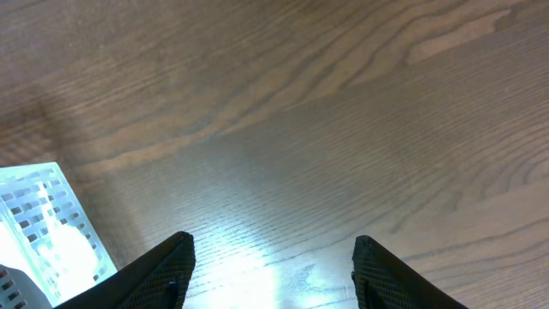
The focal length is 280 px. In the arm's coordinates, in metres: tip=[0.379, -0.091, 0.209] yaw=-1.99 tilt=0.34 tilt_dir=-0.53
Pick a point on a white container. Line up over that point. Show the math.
White container: at (52, 247)
Going straight down, the gripper lands at: (265, 167)
Offset right in the image ≈ -0.203 m
Offset up in the image ≈ -0.068 m
Image right, in the arm's axes = (cos(yaw), sin(yaw)) = (cos(-1.99), sin(-1.99)) = (-0.407, -0.913)
Image up, in the arm's axes = (-sin(yaw), cos(yaw)) = (0.913, -0.407)
Move = offset right * image right + offset up * image up = -0.203 * (-0.407, -0.913) + (-0.068) * (0.913, -0.407) = (0.021, 0.213) m
Target = tip + move = (0.379, -0.091) + (0.021, 0.213) = (0.400, 0.122) m
Distance to move = sqrt(0.021^2 + 0.213^2) = 0.214 m
Lined up before the move (within 0.02 m)? 0.214 >= 0.02, so no
